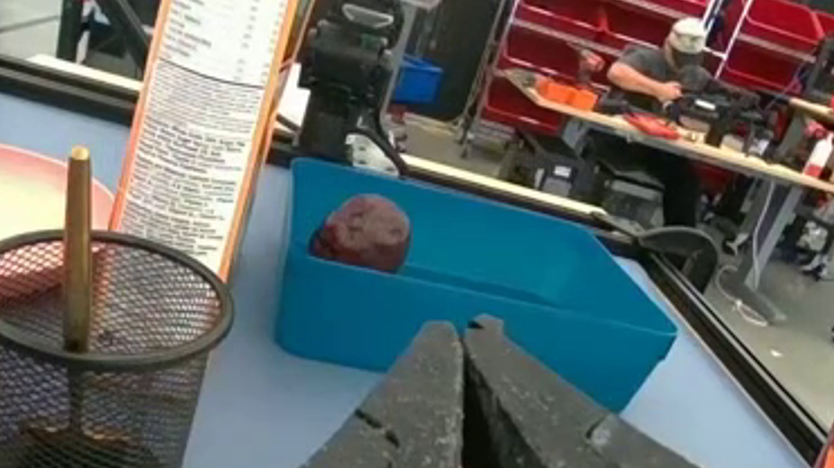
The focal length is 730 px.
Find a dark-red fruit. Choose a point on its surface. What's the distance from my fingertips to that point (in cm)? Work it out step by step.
Where the fingertips would meet: at (451, 346), depth ≈ 10.9 cm
Dark-red fruit: at (367, 232), depth ≈ 52.1 cm
Ahead = object depth - fingertip depth = 52.1 - 10.9 = 41.2 cm
Right of the fingertips ≈ -2.1 cm
Down from the fingertips ≈ -1.2 cm
Distance = √(ahead² + right² + down²) = √(41.2² + (-2.1)² + (-1.2)²) = 41.3 cm
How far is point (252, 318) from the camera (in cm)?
46.6
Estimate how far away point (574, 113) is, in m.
3.011
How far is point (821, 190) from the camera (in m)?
3.094
